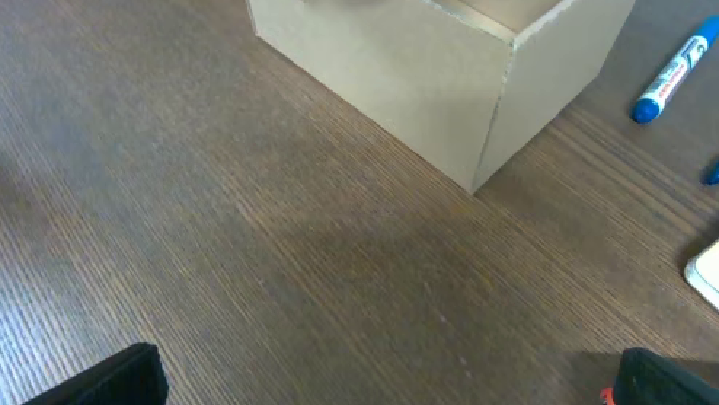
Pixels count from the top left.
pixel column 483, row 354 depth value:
205mm
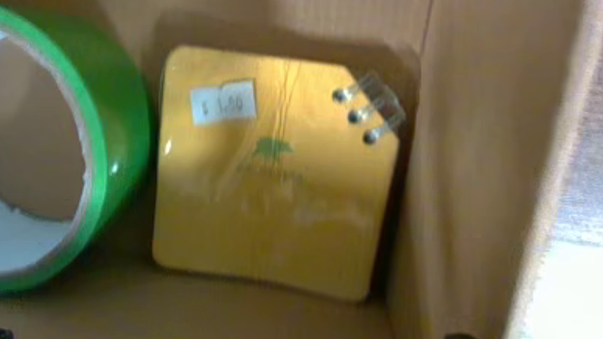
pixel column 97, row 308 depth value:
151mm
